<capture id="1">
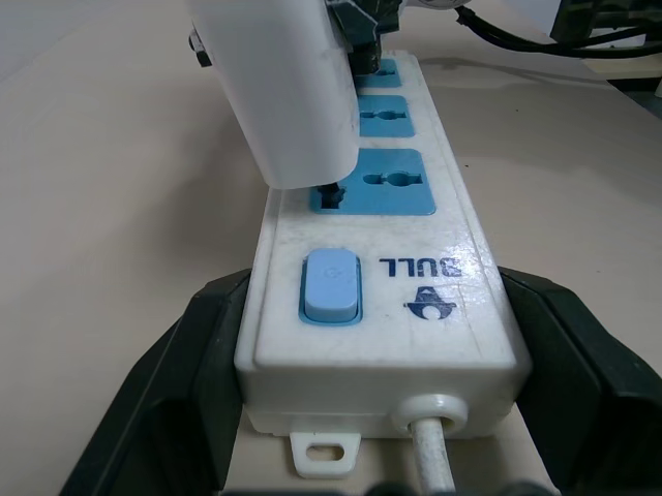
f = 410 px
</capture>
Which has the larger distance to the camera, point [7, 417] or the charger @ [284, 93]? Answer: Point [7, 417] sits farther back.
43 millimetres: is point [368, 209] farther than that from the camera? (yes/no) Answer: yes
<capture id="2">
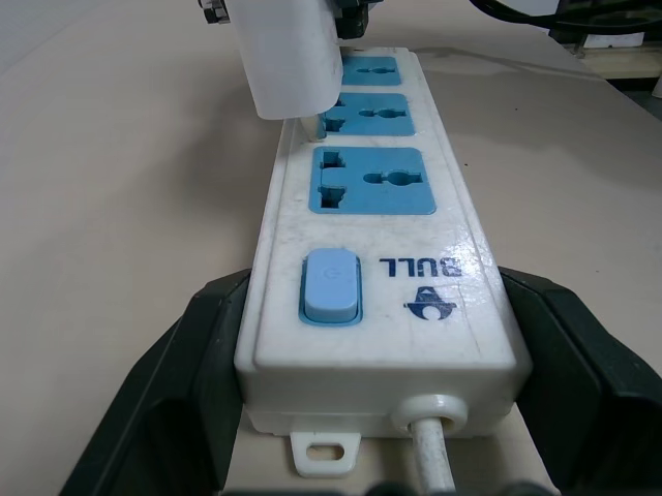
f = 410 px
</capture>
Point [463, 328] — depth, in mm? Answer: Roughly 79 millimetres.
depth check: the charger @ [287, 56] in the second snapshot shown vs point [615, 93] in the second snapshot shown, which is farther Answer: Point [615, 93] in the second snapshot shown is deeper.
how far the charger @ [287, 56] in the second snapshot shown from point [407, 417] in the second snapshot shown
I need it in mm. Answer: My estimate is 83 millimetres.
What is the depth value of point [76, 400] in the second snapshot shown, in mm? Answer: Somewhere near 102 millimetres.
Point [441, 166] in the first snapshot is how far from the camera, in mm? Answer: Maybe 120 millimetres.
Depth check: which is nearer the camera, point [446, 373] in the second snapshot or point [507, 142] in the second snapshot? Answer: point [446, 373] in the second snapshot
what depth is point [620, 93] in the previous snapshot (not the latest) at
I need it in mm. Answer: It's about 229 millimetres away.
